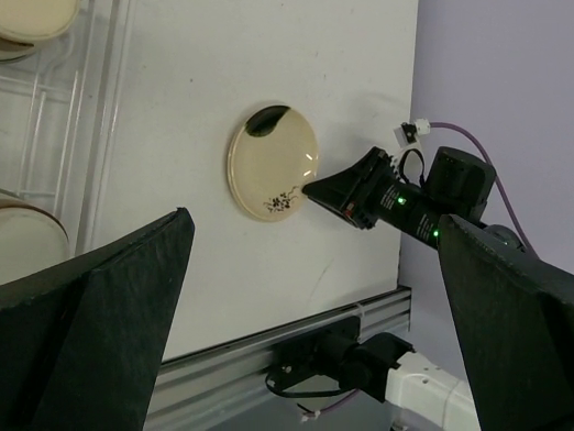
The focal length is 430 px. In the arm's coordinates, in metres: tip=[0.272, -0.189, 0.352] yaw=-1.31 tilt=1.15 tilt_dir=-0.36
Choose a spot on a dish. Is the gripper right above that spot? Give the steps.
Dish: at (272, 158)
Going straight down, the gripper lands at: (7, 176)
Gap right in the picture ≈ 0.298 m
Gap up in the picture ≈ 0.013 m
Picture right, in the arm's axes = (cos(yaw), sin(yaw)) = (cos(-1.31), sin(-1.31)) = (0.258, -0.966)
Picture up, in the arm's axes = (-sin(yaw), cos(yaw)) = (0.966, 0.258)
Move = gap right × picture right + gap up × picture up = 0.298 × (0.258, -0.966) + 0.013 × (0.966, 0.258) = (0.089, -0.285) m
Target = tip + move = (0.272, -0.189) + (0.089, -0.285) = (0.361, -0.474) m
Length of the move = √(0.089² + (-0.285)²) = 0.299 m
Lined up (within 0.02 m)? 0.299 ≥ 0.02, so no
